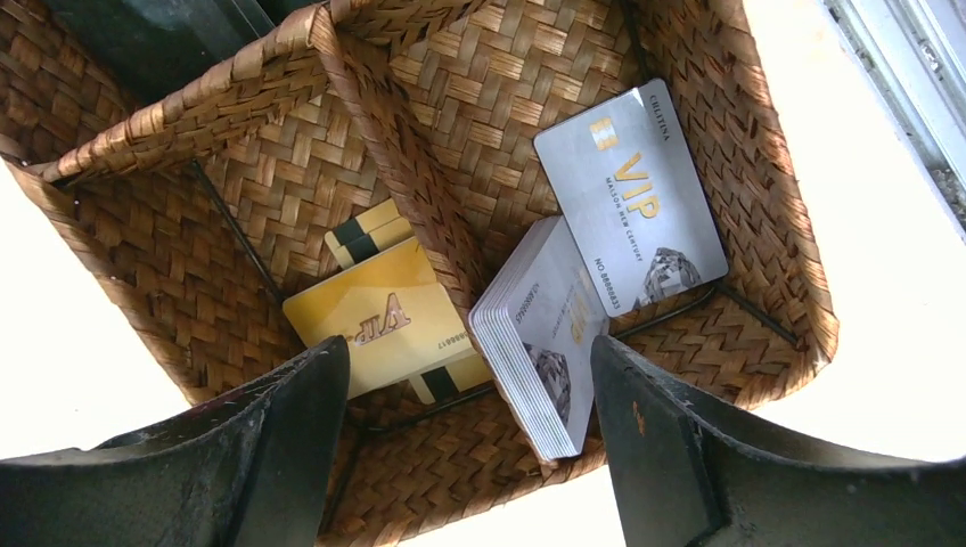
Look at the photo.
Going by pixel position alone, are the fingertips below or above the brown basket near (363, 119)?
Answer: Below.
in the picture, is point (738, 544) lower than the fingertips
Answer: Yes.
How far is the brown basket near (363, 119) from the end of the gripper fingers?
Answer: 7.2 centimeters.
